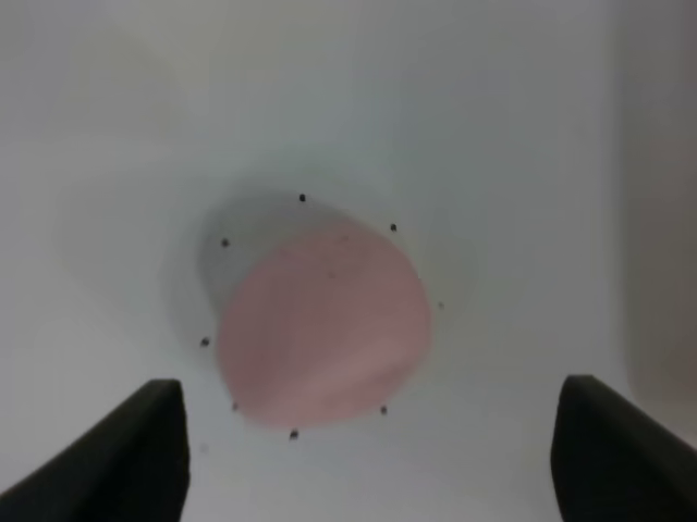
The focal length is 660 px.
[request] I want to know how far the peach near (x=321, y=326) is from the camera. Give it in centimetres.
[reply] 22.8 centimetres
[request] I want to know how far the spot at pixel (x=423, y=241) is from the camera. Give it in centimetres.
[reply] 25.9 centimetres
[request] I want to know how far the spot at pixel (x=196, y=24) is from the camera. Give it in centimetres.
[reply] 24.4 centimetres
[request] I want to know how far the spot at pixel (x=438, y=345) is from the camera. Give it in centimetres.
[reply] 26.4 centimetres
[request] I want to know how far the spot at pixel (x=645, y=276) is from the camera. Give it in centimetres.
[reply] 26.6 centimetres
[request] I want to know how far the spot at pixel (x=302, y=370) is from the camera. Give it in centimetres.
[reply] 22.7 centimetres
